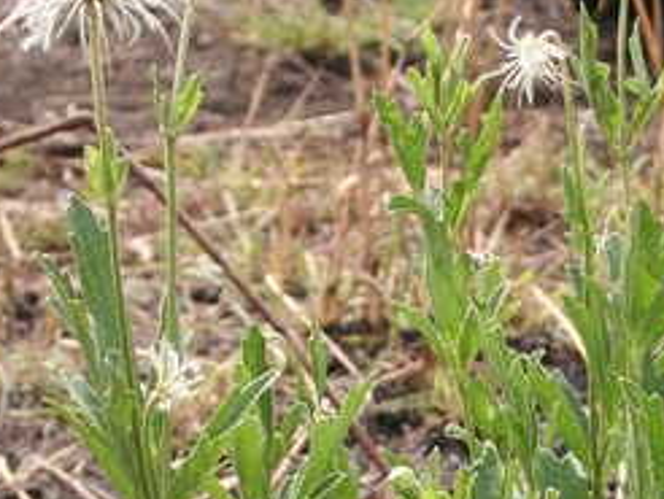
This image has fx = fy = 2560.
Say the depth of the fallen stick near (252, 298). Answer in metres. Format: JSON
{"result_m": 1.23}
